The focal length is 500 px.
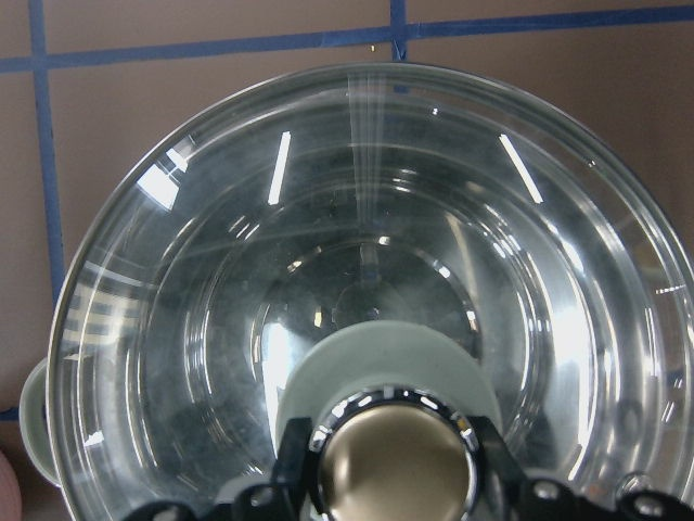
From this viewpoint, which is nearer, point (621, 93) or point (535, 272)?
point (535, 272)

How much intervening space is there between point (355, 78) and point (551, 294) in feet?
0.463

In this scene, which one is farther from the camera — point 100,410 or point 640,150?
point 640,150

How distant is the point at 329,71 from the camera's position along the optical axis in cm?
20.3

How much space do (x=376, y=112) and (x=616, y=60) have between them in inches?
7.88

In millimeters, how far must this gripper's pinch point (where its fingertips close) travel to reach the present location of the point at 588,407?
123

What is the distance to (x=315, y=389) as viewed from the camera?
154mm

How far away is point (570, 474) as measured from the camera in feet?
0.765

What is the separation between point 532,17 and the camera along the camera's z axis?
32.4 cm

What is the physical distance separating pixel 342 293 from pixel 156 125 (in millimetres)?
173

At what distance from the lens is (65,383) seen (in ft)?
0.640

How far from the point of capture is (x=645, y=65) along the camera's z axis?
0.322m

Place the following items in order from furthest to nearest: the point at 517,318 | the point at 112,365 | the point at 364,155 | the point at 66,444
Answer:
the point at 517,318 > the point at 364,155 > the point at 112,365 > the point at 66,444

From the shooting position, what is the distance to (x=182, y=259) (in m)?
0.242

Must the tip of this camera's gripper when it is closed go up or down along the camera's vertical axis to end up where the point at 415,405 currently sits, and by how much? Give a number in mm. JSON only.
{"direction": "up", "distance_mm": 20}

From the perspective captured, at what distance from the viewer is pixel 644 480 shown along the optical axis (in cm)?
19.8

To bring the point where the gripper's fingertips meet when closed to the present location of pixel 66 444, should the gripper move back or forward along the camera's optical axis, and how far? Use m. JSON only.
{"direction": "forward", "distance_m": 0.030}

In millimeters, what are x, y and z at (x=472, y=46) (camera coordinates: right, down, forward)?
(77, -137, 326)

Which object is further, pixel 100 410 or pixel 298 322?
pixel 298 322

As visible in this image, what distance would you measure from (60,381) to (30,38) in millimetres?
263

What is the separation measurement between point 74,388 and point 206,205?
9.4 cm

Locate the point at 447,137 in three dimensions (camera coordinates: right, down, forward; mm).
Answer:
(42, -54, 225)

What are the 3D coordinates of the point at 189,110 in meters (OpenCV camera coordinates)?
(-0.110, -0.098, 0.334)

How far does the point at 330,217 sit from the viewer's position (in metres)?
0.274

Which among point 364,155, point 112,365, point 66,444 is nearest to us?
point 66,444

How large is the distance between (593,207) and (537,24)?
18.0 centimetres

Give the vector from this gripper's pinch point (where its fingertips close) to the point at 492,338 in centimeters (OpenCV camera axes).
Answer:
(6.7, -1.5, 12.1)
